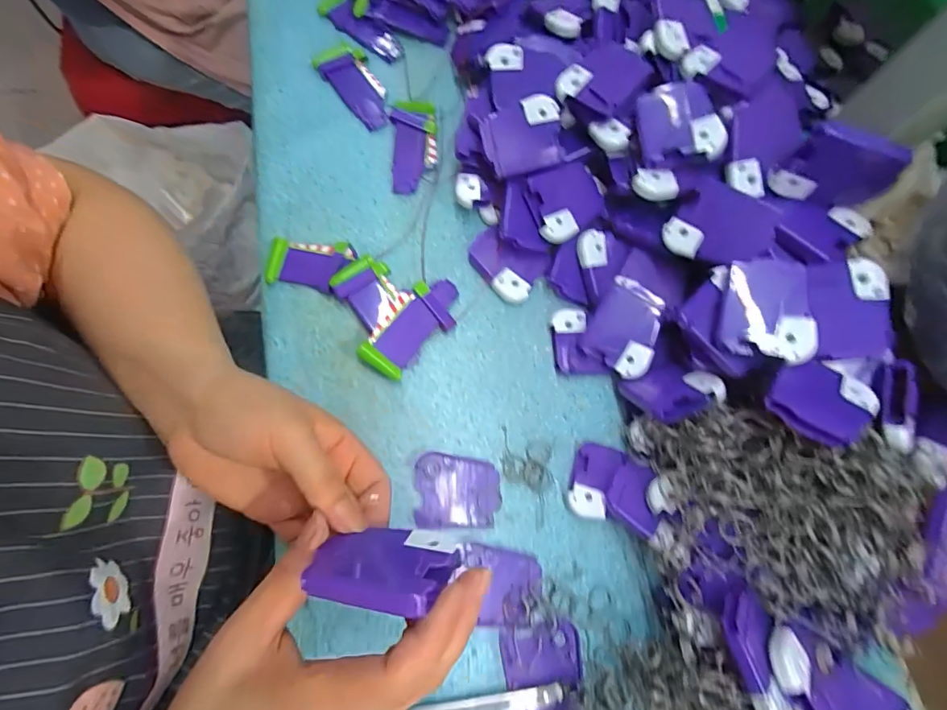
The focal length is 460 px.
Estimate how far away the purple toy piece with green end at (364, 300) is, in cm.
35.8
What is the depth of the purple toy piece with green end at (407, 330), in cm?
35.5
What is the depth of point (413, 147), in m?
0.393
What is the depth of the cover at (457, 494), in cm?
33.2
